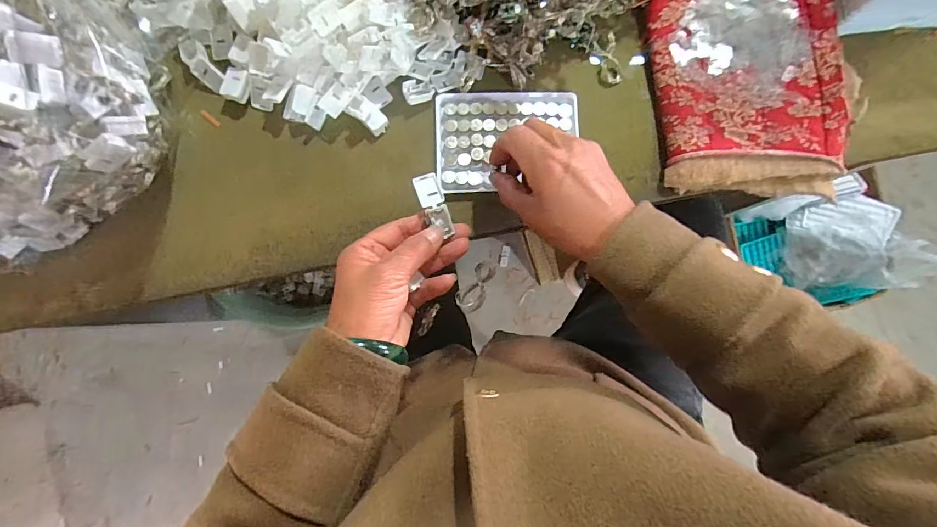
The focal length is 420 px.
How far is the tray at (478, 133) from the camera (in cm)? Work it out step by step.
Edges: (434, 134), (579, 134)
True span: about 13.1 cm
Span in the image = 579 - 434 = 145 px
Depth = focal length * true span / span in the image = 420 * 13.1 / 145 = 37.9 cm
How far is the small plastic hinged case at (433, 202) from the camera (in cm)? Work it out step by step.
Edges: (422, 174), (445, 240)
True span: about 5.5 cm
Span in the image = sqrt((445 - 422)^2 + (240 - 174)^2) = 70 px
Depth = focal length * true span / span in the image = 420 * 5.5 / 70 = 33.0 cm
